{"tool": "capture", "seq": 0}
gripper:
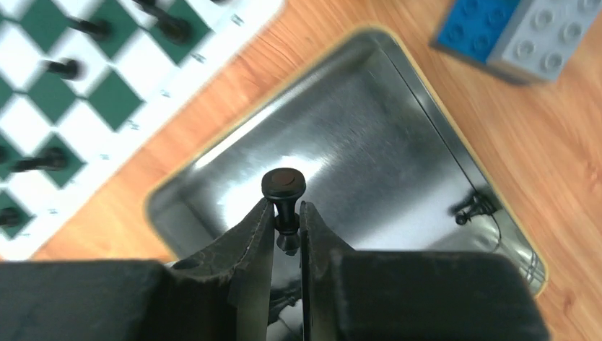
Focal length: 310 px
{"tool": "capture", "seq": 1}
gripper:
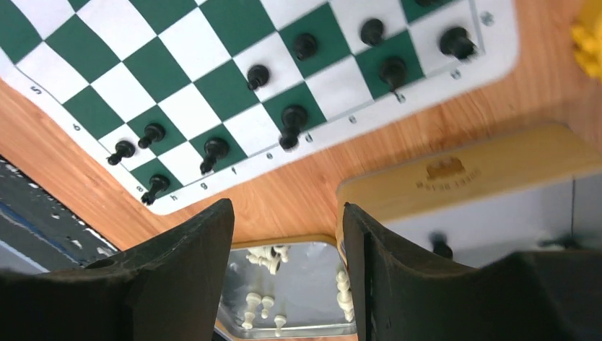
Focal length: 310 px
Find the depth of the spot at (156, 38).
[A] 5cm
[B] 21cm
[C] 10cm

[B] 21cm

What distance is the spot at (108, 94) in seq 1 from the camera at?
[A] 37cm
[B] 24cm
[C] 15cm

[B] 24cm

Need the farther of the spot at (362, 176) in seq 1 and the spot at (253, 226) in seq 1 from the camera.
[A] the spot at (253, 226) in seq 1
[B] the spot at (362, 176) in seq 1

[A] the spot at (253, 226) in seq 1

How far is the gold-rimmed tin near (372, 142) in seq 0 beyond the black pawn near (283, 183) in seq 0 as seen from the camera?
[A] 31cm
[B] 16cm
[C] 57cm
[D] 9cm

[D] 9cm

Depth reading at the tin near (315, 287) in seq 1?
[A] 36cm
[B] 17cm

[A] 36cm

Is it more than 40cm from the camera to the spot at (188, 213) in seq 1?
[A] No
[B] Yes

[A] No

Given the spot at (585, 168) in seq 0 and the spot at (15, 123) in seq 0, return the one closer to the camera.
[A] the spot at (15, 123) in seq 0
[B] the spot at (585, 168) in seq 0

[B] the spot at (585, 168) in seq 0

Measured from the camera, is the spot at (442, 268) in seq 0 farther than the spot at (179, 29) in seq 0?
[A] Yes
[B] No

[B] No

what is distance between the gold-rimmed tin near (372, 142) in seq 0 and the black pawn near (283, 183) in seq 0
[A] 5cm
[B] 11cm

[B] 11cm

